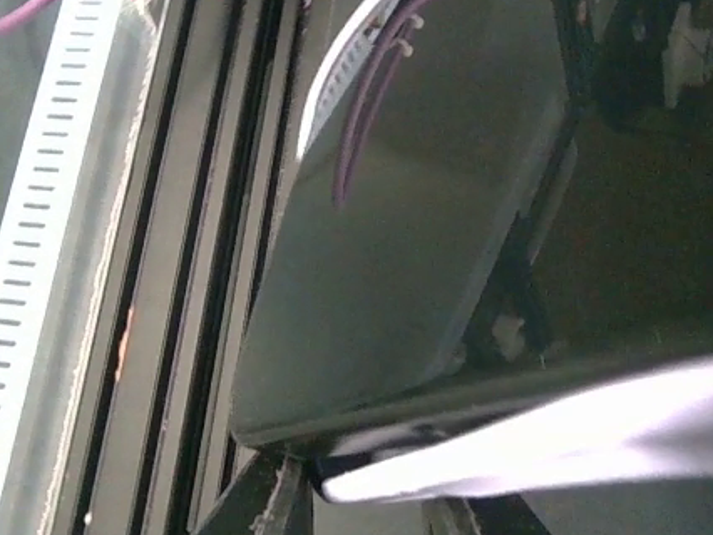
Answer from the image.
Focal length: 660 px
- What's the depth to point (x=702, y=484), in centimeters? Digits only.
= 29.7
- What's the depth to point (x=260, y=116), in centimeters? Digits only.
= 37.1
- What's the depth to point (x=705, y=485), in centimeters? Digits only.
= 29.7
